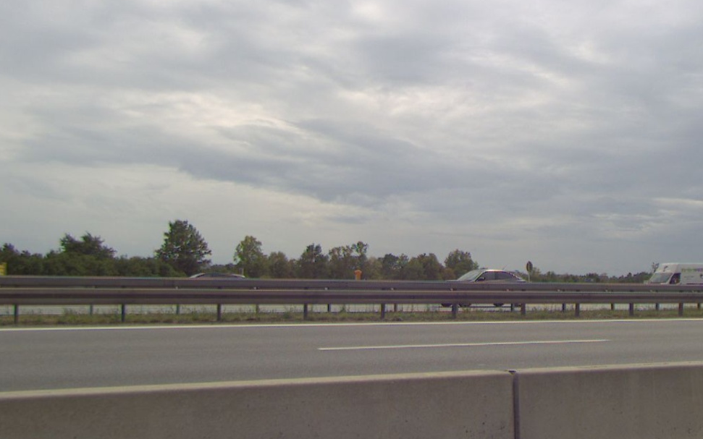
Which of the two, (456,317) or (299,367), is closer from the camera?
(299,367)

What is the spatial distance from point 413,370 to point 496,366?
1.39m

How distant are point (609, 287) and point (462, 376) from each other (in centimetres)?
1268

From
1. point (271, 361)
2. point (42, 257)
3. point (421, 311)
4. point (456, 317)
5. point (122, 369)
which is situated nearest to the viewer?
point (122, 369)

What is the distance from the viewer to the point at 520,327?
49.4ft

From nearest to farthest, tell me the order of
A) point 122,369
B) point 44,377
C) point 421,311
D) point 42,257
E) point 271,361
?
1. point 44,377
2. point 122,369
3. point 271,361
4. point 421,311
5. point 42,257

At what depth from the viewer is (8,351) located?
10.4m

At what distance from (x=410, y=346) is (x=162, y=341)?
399 centimetres

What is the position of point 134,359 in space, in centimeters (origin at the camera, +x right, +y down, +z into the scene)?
(-289, 181, 981)

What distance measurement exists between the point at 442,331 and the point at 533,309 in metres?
6.48

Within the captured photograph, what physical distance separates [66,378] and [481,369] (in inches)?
197

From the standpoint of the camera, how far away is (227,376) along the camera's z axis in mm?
8599

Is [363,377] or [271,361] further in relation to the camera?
[271,361]

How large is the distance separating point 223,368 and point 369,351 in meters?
2.57

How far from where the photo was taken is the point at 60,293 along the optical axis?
1490cm

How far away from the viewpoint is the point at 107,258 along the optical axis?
6770cm

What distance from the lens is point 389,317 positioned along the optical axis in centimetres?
1643

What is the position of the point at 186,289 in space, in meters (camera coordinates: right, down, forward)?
(-3.52, 1.47, 15.72)

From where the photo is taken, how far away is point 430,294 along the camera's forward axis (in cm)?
1784

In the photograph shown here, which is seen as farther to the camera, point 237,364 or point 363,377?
point 237,364

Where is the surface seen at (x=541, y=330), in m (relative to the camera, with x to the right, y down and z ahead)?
(3.99, 2.21, 14.49)

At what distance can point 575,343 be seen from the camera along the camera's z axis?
12.1 metres

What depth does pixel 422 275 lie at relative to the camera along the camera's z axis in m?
20.7
